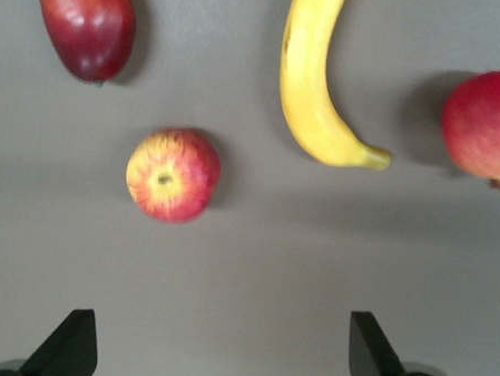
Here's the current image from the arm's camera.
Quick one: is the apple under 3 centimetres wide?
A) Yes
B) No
B) No
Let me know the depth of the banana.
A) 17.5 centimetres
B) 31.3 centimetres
B) 31.3 centimetres
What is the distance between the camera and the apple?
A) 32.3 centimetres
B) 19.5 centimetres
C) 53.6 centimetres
A) 32.3 centimetres
